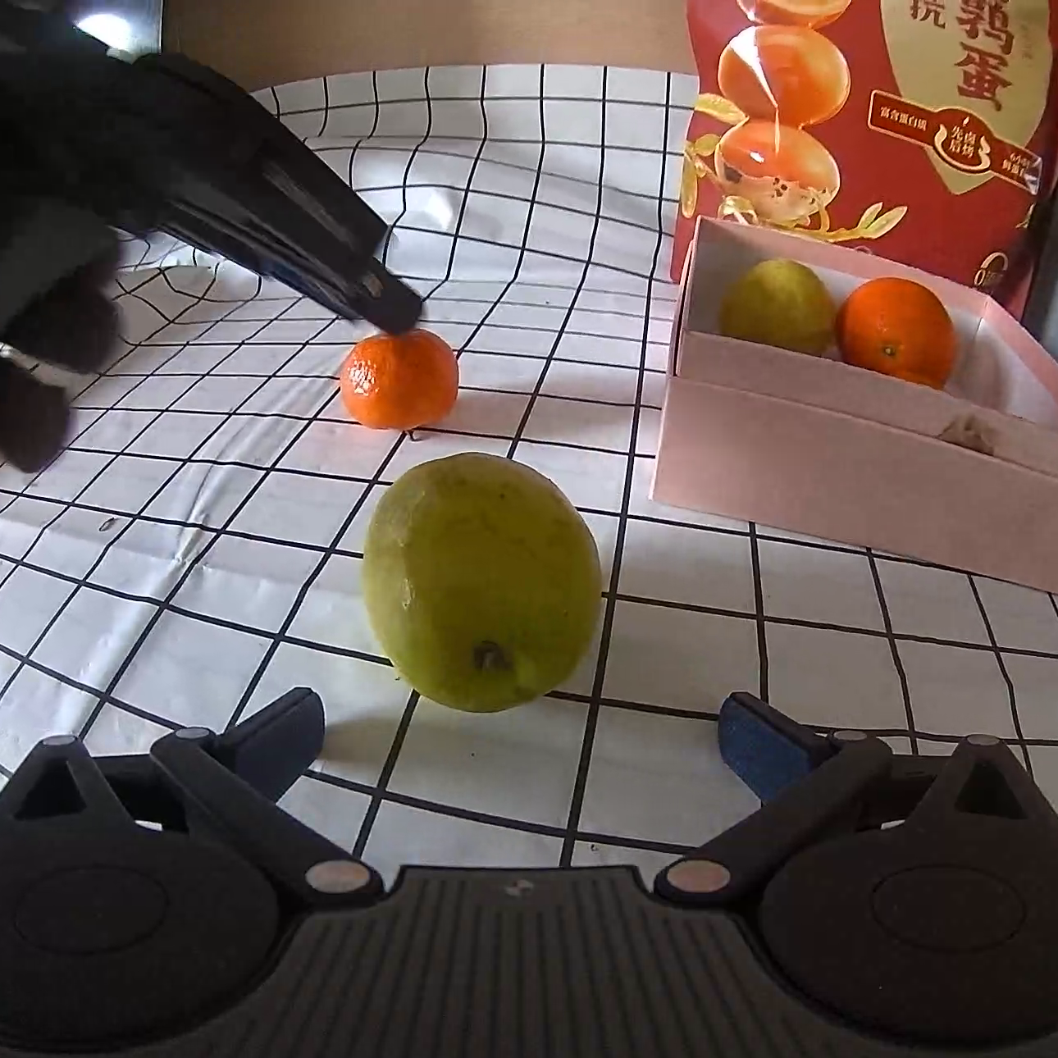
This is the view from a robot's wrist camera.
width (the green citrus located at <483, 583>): 5.1 centimeters
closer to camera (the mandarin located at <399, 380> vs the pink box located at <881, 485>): The pink box
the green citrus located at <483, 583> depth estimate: 11.7 centimeters
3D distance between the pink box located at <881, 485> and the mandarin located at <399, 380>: 18.0 centimeters
